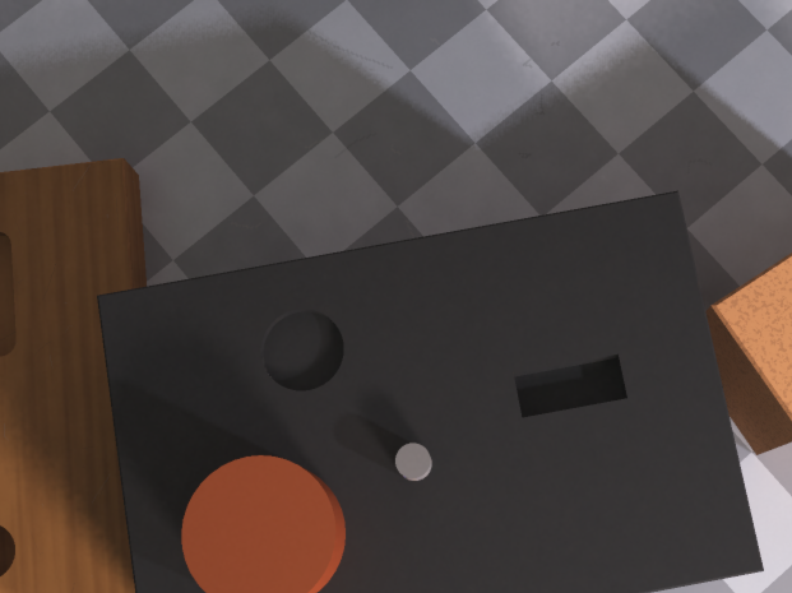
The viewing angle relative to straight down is 12 deg.
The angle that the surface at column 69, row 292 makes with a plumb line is 90 deg.
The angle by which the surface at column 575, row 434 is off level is 0 deg.
